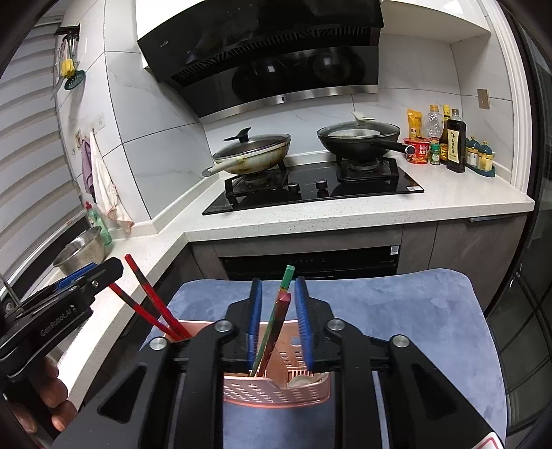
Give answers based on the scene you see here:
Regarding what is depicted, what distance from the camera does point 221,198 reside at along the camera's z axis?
82.9cm

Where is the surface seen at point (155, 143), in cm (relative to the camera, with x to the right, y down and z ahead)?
(-47.9, -35.1, 69.1)

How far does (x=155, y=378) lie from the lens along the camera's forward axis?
50 mm

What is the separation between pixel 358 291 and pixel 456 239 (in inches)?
17.20

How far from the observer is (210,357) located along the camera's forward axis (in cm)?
6.3

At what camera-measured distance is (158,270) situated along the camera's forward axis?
53.1 cm

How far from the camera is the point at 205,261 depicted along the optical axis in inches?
28.82

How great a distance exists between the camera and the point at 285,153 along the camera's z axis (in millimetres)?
782

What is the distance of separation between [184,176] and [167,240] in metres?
0.379

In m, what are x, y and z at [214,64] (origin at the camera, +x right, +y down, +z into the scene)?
(-0.255, -0.685, 0.644)

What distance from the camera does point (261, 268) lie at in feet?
2.311

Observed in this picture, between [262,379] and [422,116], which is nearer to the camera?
[262,379]

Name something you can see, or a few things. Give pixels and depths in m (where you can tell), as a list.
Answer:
- caddy (276,390): 0.180 m
- green chopstick (286,278): 0.181 m
- dark red chopstick (277,327)

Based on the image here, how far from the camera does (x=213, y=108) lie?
890 millimetres

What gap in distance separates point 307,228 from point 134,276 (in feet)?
1.645

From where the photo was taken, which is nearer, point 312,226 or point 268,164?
point 312,226

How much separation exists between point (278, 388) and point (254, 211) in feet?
1.808

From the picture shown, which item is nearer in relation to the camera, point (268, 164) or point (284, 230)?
point (284, 230)
